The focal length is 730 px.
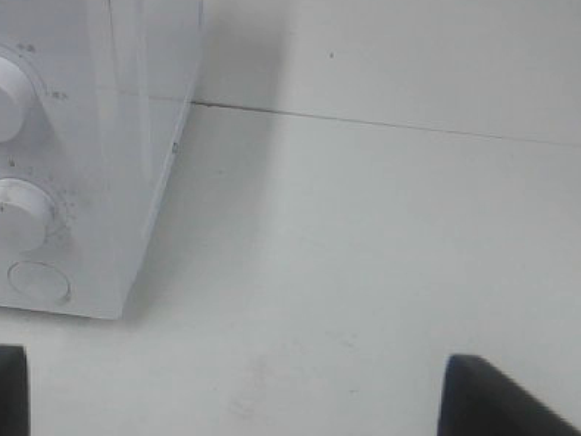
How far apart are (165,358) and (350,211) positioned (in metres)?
0.178

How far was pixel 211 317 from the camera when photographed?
0.458 meters

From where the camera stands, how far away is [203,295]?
0.469m

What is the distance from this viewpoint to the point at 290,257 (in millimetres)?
498

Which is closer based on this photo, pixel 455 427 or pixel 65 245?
pixel 455 427

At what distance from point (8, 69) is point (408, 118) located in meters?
0.378

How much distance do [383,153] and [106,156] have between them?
0.283 metres

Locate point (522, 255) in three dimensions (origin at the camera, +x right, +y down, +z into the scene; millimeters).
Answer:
(159, 26, 518)

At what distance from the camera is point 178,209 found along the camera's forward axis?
52.2 cm

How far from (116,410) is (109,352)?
39mm

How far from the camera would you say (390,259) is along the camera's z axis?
50.4 centimetres

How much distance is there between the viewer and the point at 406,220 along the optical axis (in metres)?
0.533

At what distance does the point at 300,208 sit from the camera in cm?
53.2

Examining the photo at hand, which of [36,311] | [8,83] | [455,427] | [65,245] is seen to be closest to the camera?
[455,427]

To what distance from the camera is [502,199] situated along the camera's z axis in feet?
1.824

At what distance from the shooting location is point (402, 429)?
41.4 cm

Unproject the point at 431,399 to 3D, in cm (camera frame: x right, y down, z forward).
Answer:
(8.0, 10.4, 43.0)

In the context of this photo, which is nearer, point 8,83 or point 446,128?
point 8,83

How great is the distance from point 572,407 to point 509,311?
0.070 m

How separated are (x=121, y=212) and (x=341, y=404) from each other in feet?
0.540

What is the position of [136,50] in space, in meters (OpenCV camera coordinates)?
(-0.082, -0.088, 0.384)

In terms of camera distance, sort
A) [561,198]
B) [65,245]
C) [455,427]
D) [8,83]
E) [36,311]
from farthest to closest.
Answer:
[561,198], [36,311], [65,245], [8,83], [455,427]

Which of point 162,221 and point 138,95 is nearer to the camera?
point 138,95
